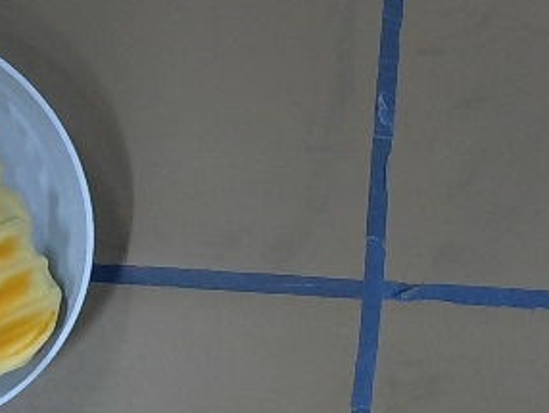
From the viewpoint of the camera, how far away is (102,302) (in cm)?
45.1

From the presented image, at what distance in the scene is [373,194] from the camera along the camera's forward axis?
0.447 meters

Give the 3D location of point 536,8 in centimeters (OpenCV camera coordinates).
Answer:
(12.8, -9.7, 44.0)

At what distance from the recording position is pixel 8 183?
17.50 inches

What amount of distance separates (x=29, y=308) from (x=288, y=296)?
0.414 ft

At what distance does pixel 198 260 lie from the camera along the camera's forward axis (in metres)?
0.449

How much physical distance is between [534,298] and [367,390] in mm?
97

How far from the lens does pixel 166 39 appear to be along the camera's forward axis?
44.1cm

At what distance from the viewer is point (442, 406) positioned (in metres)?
0.455

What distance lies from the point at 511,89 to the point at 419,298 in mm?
114

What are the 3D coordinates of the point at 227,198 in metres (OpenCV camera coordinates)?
(-0.023, -0.004, 0.447)

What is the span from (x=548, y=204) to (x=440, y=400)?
0.114 metres

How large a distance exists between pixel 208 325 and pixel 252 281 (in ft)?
0.105

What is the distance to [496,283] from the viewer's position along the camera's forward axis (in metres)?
0.450

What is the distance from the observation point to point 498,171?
17.55 inches

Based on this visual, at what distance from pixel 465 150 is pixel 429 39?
0.058 m

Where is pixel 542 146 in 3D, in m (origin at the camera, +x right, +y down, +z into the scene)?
(0.133, -0.030, 0.445)

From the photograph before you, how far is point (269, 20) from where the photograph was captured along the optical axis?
440 millimetres
